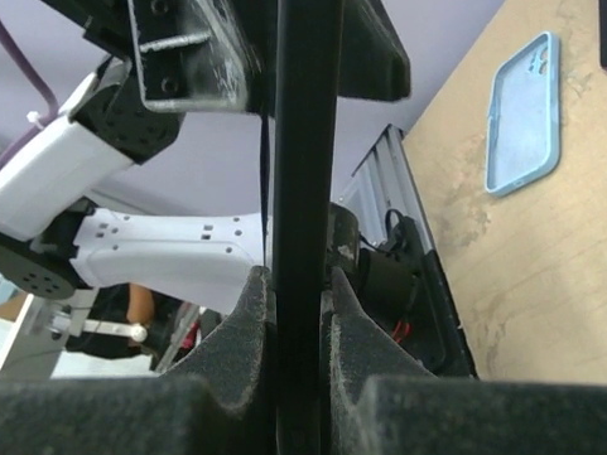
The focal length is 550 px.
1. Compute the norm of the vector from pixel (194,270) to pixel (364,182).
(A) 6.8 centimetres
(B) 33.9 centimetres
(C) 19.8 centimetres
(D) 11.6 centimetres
B
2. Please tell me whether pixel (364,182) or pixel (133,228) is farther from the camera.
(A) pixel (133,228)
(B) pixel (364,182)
B
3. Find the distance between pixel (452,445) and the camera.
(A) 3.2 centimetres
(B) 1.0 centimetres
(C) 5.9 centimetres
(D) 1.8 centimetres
A
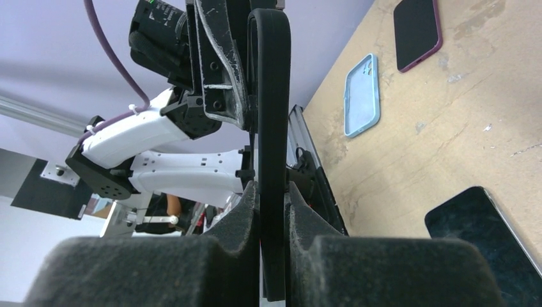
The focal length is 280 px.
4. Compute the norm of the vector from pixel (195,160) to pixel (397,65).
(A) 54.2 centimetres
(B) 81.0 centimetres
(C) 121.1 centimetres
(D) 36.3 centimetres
D
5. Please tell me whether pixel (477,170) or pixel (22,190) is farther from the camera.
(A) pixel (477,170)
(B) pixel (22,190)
B
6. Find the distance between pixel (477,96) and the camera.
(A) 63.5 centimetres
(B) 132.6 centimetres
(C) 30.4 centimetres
C
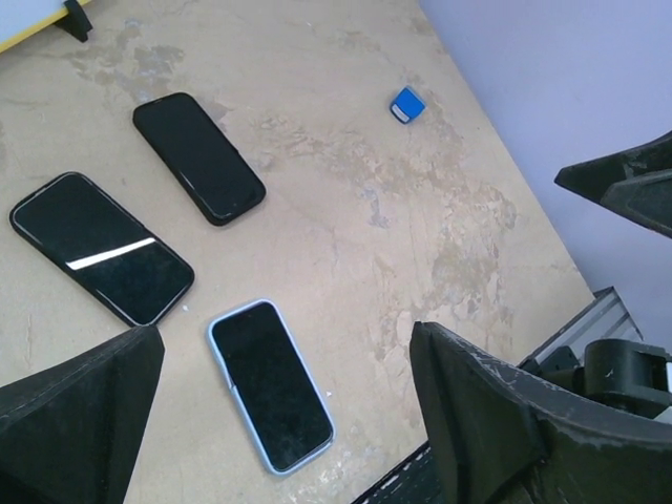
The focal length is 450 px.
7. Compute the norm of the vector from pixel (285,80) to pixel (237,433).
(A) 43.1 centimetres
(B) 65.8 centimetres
A
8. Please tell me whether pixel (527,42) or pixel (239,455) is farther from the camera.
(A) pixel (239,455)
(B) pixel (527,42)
B
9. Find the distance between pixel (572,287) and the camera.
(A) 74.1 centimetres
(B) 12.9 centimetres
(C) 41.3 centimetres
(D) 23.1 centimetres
A
